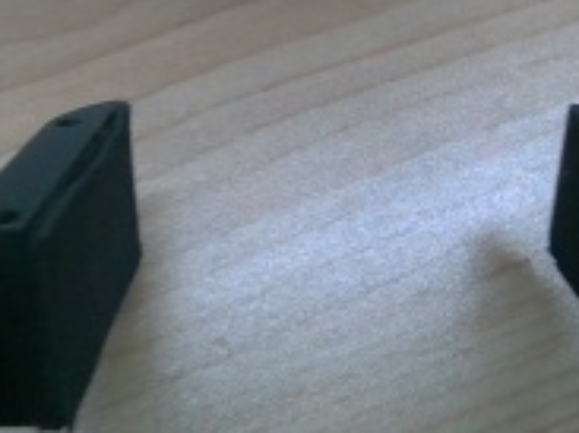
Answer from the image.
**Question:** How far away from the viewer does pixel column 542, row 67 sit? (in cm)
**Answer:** 12.7cm.

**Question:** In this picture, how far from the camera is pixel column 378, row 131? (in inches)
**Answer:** 4.8in.

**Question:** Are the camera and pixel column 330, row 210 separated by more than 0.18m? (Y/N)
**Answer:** N.

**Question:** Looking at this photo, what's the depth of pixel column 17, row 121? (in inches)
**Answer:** 4.7in.

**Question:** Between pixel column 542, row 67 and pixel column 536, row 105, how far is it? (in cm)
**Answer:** 0.9cm.

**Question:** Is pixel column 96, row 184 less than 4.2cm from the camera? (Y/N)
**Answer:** N.

